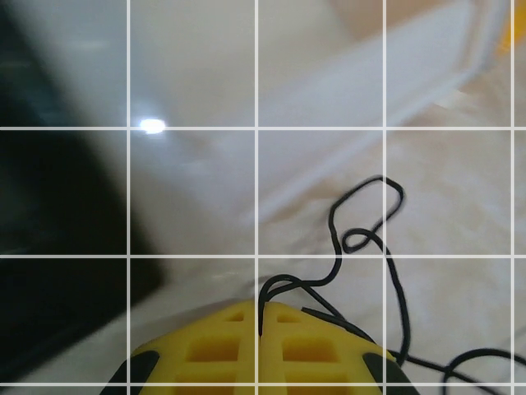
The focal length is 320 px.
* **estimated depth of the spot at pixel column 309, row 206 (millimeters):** 111
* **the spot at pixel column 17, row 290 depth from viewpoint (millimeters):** 83
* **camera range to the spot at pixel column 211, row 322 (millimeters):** 77
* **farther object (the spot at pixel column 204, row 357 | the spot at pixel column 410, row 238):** spot at pixel column 410, row 238
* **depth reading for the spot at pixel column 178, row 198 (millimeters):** 99
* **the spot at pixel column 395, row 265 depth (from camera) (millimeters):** 115
